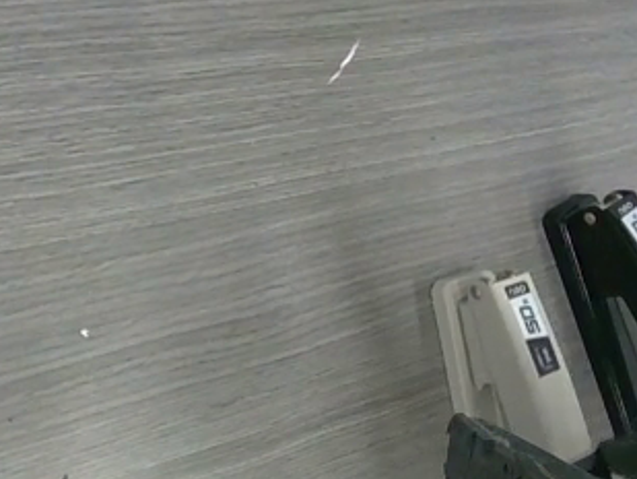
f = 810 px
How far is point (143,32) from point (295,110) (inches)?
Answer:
2.7 in
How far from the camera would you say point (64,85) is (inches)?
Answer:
11.3 in
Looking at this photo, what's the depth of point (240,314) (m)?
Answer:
0.315 m
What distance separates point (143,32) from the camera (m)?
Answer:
0.306 m
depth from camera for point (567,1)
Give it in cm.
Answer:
43.1 cm
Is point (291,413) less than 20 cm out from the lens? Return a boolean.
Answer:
false
